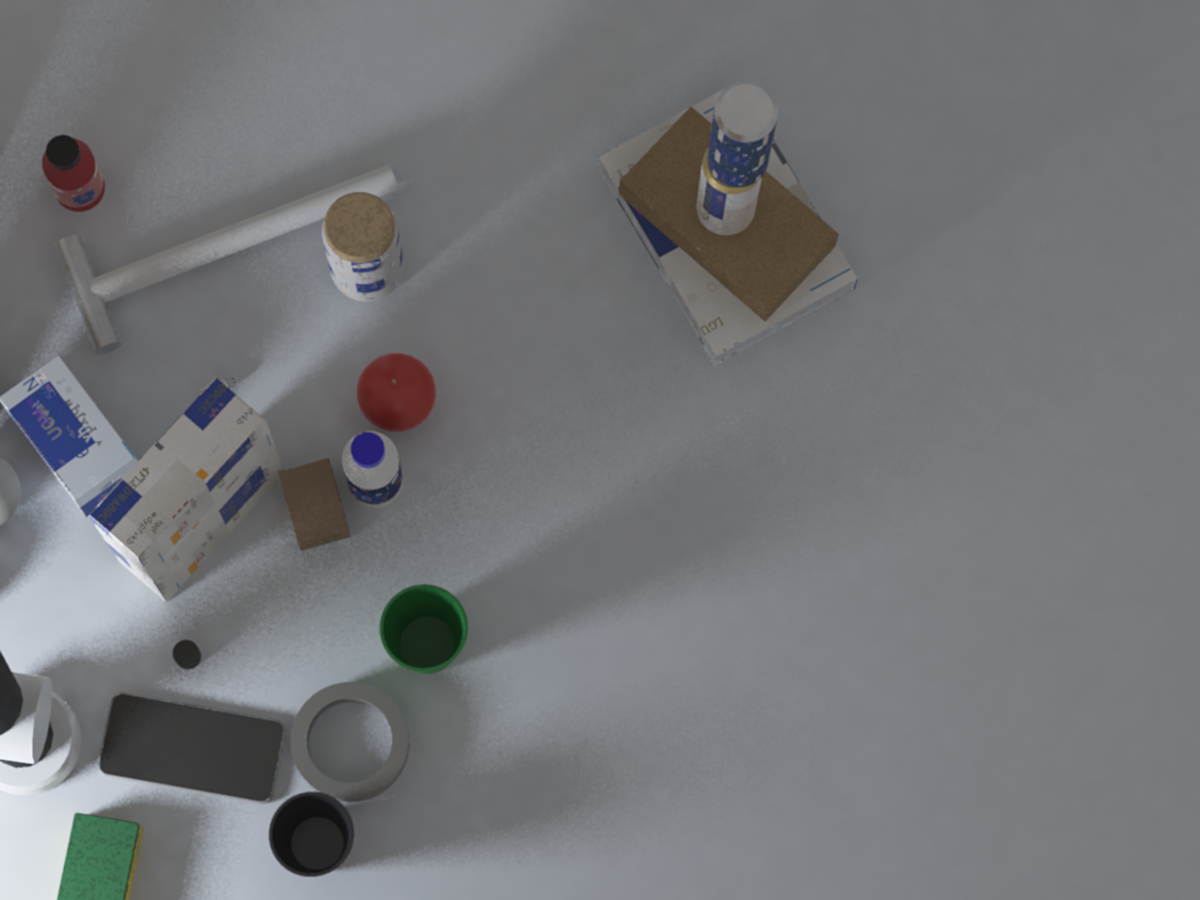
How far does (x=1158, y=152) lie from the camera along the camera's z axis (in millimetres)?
3103

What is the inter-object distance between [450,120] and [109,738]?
0.66 meters

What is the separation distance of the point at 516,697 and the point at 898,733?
1.132 feet

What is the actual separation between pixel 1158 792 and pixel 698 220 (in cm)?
66.0

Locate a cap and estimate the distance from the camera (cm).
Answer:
(186, 654), 296.3 cm

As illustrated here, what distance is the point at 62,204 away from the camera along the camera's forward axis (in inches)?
120.85

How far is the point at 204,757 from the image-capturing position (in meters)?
2.96

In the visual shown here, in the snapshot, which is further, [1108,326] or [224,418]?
[1108,326]

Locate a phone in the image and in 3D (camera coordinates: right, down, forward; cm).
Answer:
(192,748), at (-36.4, 26.7, 295.8)

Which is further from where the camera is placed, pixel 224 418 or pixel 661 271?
pixel 661 271

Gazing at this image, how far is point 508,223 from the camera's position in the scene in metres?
3.08

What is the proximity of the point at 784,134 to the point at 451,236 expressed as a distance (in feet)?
1.07

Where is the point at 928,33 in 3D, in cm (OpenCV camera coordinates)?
(31.0, -39.3, 312.6)

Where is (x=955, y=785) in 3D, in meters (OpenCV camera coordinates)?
(0.319, 0.301, 2.967)

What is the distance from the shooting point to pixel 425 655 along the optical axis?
2.98 m

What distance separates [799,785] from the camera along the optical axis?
2.96 m

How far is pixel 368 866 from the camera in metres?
2.94

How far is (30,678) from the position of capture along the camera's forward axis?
2.78m
